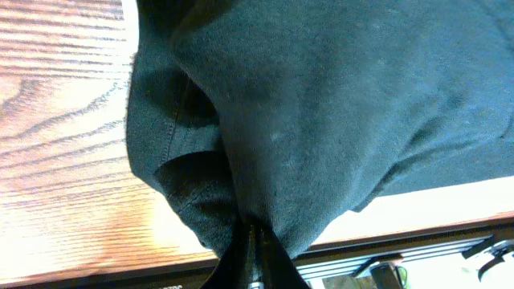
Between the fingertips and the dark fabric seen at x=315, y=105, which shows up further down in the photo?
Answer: The fingertips.
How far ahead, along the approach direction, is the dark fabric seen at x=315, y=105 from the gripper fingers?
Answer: 4.6 cm.
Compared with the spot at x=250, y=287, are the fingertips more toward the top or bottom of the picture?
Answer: Top.
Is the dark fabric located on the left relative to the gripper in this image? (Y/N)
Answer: N.
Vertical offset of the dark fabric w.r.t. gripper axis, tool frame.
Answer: Up by 3.6 cm.
